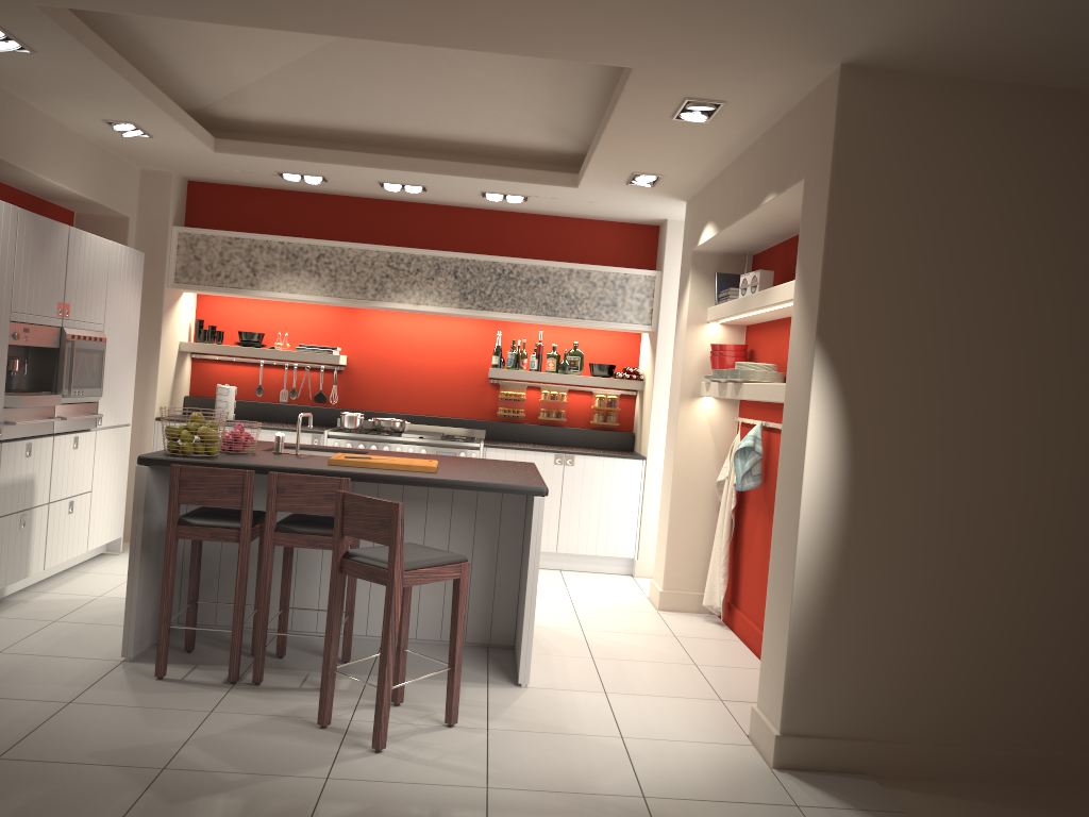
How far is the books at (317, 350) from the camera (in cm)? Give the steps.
Edges: (296, 346), (339, 351)
Physical span: about 38.7 cm
Span in pixels = sqrt((339 - 296)^2 + (351 - 346)^2) = 43 px
Focal length: about 940 px
Depth = focal length * physical span / span in pixels = 940 * 38.7 / 43 = 846.0 cm
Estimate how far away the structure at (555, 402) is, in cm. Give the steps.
Edges: (553, 387), (553, 422)
Physical span: about 31.5 cm
Span in pixels = 422 - 387 = 35 px
Depth = focal length * physical span / span in pixels = 940 * 31.5 / 35 = 846.0 cm
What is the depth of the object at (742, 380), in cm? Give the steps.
Edges: (729, 378), (784, 378)
Physical span: about 33.3 cm
Span in pixels = 784 - 729 = 55 px
Depth = focal length * physical span / span in pixels = 940 * 33.3 / 55 = 569.1 cm
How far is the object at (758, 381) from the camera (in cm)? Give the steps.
Edges: (728, 380), (782, 379)
Physical span: about 32.8 cm
Span in pixels = sqrt((782 - 728)^2 + (380 - 379)^2) = 54 px
Depth = focal length * physical span / span in pixels = 940 * 32.8 / 54 = 571.0 cm
